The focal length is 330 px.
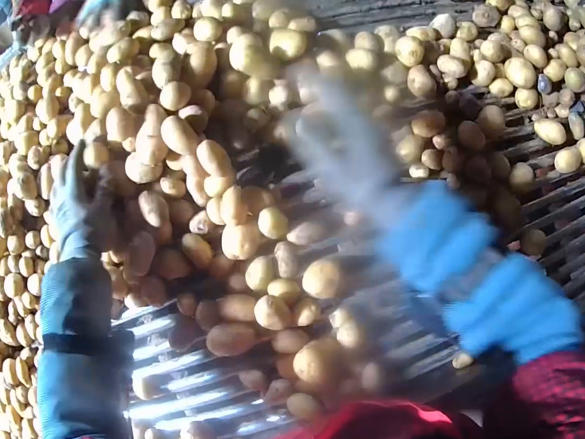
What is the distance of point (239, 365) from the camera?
43.5 centimetres

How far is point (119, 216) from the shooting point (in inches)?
16.66

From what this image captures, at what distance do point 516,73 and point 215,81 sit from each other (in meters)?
0.452

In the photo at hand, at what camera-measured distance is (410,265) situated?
29.3 centimetres

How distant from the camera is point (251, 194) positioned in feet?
1.364

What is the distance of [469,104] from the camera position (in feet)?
1.388

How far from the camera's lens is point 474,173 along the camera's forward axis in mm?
395

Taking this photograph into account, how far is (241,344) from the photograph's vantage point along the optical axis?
39.8 cm

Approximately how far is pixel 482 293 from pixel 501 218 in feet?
0.667

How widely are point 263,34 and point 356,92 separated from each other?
18.5 centimetres

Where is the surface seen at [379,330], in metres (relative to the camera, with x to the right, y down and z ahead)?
(0.108, 0.143, 0.395)

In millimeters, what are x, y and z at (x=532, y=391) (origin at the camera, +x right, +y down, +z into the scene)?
(169, 129, 172)

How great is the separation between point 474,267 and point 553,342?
0.337 feet

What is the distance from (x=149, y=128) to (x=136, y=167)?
5.9 centimetres

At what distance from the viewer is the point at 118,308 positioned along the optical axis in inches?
17.75

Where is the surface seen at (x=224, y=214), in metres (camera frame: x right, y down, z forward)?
(-0.085, -0.007, 0.408)

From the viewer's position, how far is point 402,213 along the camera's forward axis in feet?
0.911
